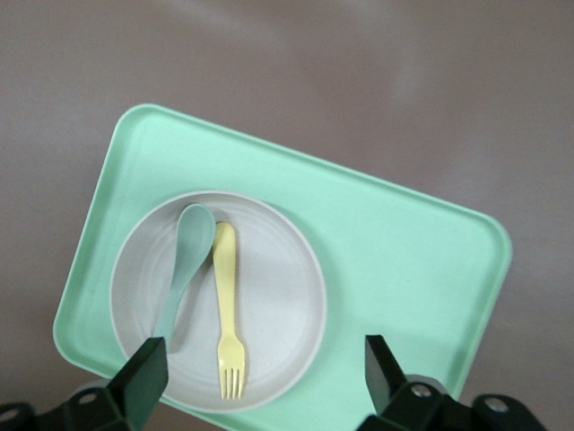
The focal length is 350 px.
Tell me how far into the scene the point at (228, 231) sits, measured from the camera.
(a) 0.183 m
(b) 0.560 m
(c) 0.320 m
(c) 0.320 m
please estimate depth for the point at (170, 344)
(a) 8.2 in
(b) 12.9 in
(b) 12.9 in
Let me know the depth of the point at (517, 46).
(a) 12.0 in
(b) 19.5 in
(a) 12.0 in
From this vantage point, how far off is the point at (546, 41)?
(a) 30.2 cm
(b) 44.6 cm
(a) 30.2 cm
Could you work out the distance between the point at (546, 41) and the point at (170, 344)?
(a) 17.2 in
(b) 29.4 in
(a) 17.2 in
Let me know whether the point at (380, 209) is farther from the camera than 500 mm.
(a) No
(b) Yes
(a) No
